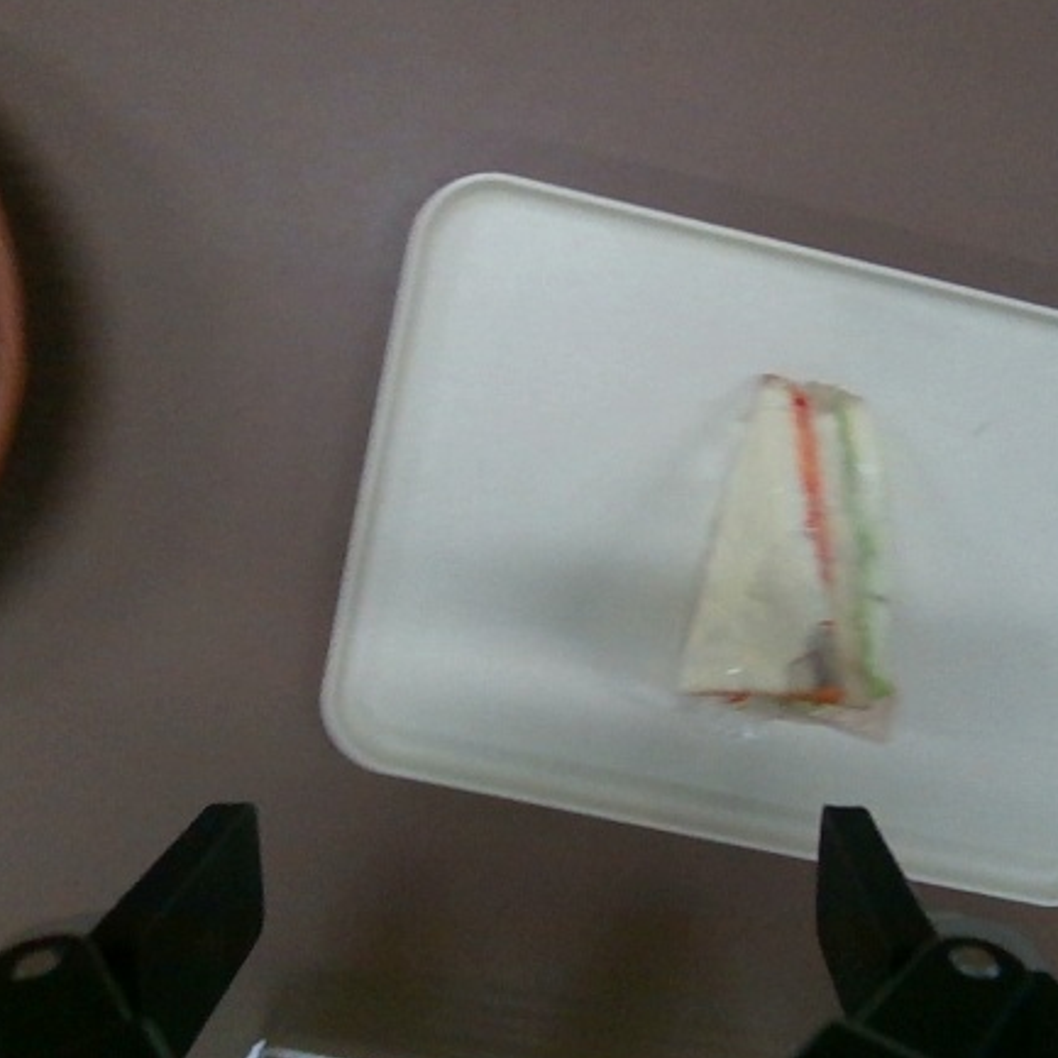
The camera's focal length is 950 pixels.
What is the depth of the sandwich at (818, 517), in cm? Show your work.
Actual span ≈ 14.7 cm
Edges: (779, 713), (844, 392)
Span in pixels = sqrt((844 - 779)^2 + (713 - 392)^2) = 328 px
Distance from the camera = focal length * actual span / span in pixels = 950 * 14.7 / 328 = 42.6 cm
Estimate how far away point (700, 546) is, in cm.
42.0
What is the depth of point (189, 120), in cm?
39.1
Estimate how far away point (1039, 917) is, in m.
0.451
